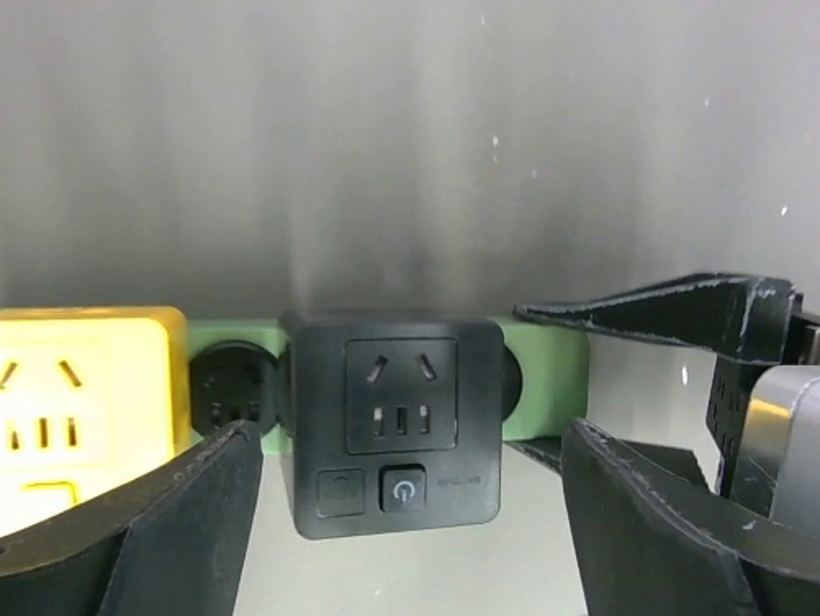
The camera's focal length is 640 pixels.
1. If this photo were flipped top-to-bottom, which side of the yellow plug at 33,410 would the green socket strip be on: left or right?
right
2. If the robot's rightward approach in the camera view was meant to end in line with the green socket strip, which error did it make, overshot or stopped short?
stopped short
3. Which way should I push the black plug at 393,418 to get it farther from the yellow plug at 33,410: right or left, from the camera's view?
right
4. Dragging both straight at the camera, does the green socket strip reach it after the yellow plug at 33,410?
yes
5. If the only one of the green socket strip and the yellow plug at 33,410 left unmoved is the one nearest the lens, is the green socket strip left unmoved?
no
